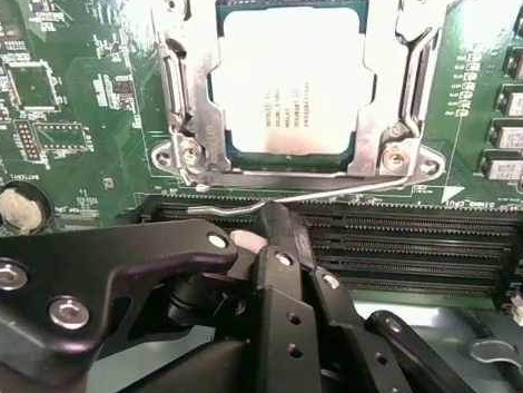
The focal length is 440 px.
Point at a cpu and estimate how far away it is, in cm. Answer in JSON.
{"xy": [286, 86], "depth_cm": 13.5}
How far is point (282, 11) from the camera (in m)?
0.124
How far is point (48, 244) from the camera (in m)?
0.081
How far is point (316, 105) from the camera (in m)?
0.138
